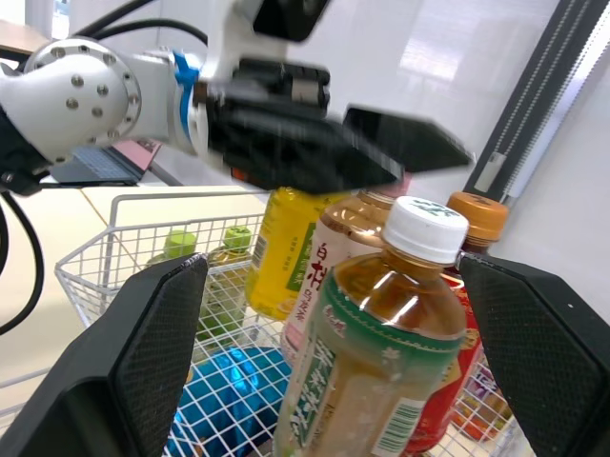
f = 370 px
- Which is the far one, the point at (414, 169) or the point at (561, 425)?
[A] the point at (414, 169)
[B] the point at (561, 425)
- [A] the point at (414, 169)
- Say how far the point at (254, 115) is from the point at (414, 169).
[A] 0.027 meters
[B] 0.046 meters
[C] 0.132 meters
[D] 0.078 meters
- [D] 0.078 meters
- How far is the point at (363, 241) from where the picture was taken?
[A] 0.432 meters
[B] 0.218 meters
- [B] 0.218 meters
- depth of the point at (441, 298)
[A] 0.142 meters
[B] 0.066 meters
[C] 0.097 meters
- [A] 0.142 meters
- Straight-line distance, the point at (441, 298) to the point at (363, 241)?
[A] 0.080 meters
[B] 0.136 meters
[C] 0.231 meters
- [A] 0.080 meters
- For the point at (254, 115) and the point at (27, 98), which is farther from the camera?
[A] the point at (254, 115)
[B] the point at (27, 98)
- [B] the point at (27, 98)
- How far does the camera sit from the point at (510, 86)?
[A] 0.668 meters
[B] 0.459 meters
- [A] 0.668 meters
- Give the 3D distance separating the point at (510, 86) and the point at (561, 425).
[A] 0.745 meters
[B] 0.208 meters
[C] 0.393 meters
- [A] 0.745 meters
